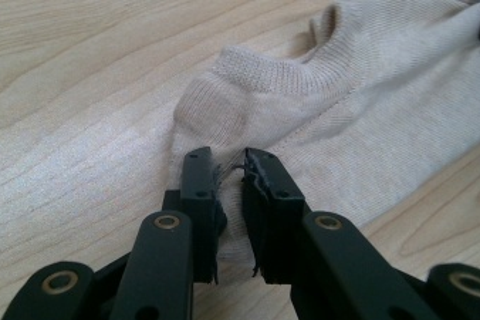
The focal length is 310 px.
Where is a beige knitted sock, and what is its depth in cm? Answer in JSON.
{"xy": [367, 111], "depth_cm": 11.2}
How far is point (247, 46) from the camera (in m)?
0.13
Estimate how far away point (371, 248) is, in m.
0.06
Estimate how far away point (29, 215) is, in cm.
10.0
